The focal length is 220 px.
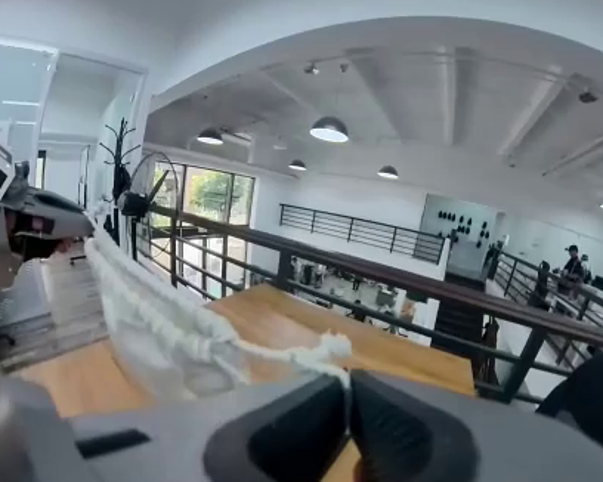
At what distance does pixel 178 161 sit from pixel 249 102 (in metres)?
2.16

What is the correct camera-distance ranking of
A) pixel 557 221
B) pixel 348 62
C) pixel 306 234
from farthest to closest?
pixel 306 234
pixel 557 221
pixel 348 62

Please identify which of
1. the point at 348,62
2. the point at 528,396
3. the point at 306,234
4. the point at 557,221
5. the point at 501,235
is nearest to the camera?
the point at 528,396

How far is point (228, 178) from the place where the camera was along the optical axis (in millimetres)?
6734

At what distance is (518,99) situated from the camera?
2292mm

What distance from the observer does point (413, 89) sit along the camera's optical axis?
3.34m

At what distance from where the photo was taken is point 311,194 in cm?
737.1

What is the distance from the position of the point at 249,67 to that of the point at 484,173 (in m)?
5.67

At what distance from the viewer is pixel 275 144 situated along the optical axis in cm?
547.5

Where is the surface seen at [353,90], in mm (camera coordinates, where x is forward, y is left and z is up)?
(3809, -873, 2872)

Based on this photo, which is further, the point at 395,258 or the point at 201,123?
the point at 395,258

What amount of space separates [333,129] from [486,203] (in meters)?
4.59

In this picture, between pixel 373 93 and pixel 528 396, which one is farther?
pixel 373 93

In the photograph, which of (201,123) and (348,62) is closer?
(348,62)

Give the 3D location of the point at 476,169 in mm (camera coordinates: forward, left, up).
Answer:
(4442, -4251, 1933)

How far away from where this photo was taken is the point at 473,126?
3.63 metres

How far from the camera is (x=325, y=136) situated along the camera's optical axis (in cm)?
287.0

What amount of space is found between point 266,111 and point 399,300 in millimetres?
6270

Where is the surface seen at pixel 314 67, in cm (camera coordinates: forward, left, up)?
(241.8, -6.4, 211.3)

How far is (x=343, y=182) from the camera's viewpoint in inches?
262.90

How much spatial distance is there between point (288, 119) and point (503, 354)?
5989 mm

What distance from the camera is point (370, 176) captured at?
604.1 cm

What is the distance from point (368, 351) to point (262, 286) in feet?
2.03
